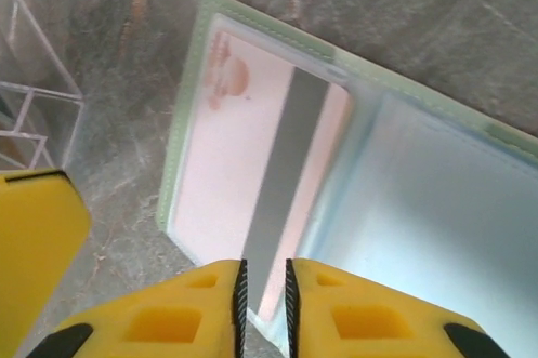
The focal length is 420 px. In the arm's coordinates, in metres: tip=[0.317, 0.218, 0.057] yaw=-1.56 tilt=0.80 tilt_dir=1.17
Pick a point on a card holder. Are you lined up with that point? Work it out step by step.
Card holder: pixel (440, 203)
Going straight down, the gripper lands at: (360, 225)
Offset right in the image ≈ 0.021 m
Offset up in the image ≈ 0.012 m
Image right, in the arm's axes = (cos(yaw), sin(yaw)) = (cos(-1.56), sin(-1.56)) = (0.011, -1.000)
Image up, in the arm's axes = (-sin(yaw), cos(yaw)) = (1.000, 0.011)
Move = offset right × image right + offset up × image up = 0.021 × (0.011, -1.000) + 0.012 × (1.000, 0.011) = (0.012, -0.021) m
Target = tip + move = (0.317, 0.218) + (0.012, -0.021) = (0.329, 0.197) m
Length of the move = √(0.012² + (-0.021)²) = 0.024 m
Lined up (within 0.02 m)? 0.024 ≥ 0.02, so no
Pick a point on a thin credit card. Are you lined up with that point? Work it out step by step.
Thin credit card: pixel (269, 119)
Going straight down, the gripper lands at: (360, 225)
Offset right in the image ≈ -0.036 m
Offset up in the image ≈ 0.027 m
Image right, in the arm's axes = (cos(yaw), sin(yaw)) = (cos(-1.56), sin(-1.56)) = (0.011, -1.000)
Image up, in the arm's axes = (-sin(yaw), cos(yaw)) = (1.000, 0.011)
Move = offset right × image right + offset up × image up = -0.036 × (0.011, -1.000) + 0.027 × (1.000, 0.011) = (0.027, 0.036) m
Target = tip + move = (0.317, 0.218) + (0.027, 0.036) = (0.344, 0.254) m
Length of the move = √(0.027² + 0.036²) = 0.045 m
Lined up (within 0.02 m)? 0.045 ≥ 0.02, so no
